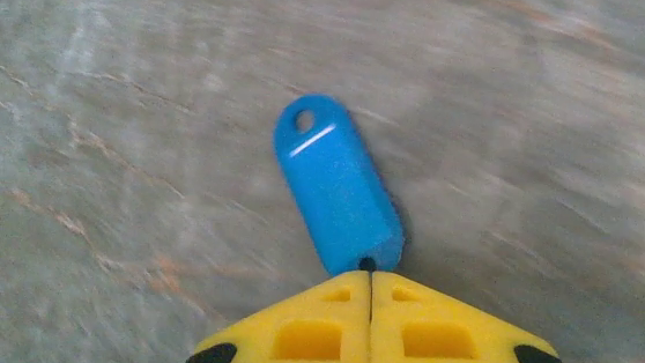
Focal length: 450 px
| the bright blue plastic key seen at <335, 180> width | 20 mm |
| the grey marbled table seen at <555, 24> depth estimate | 96 mm |
| camera depth of the bright blue plastic key seen at <335, 180> | 100 mm |
| the bright blue plastic key seen at <335, 180> long side | 42 mm |
